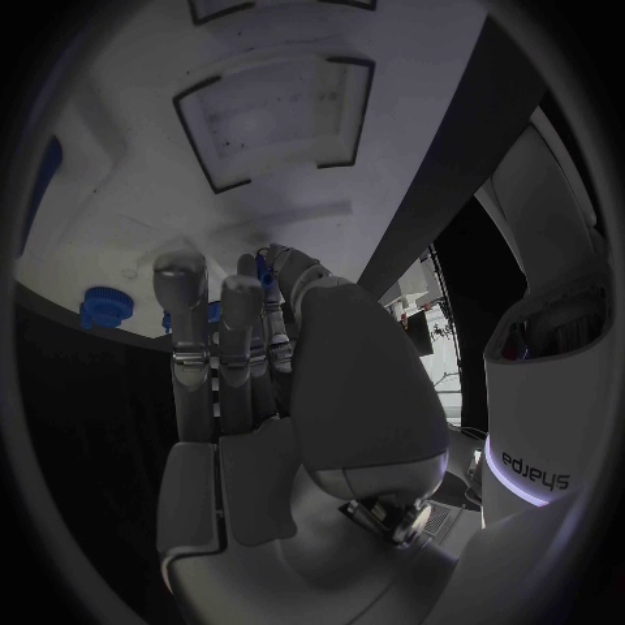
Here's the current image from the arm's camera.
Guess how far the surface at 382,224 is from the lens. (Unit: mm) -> I'd say 146 mm.
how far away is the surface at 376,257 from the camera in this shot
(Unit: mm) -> About 210 mm.
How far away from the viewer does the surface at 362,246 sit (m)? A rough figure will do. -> I'd say 0.17 m.
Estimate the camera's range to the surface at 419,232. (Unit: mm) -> I'd say 174 mm.
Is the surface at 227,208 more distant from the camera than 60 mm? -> Yes
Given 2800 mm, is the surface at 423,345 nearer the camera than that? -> Yes
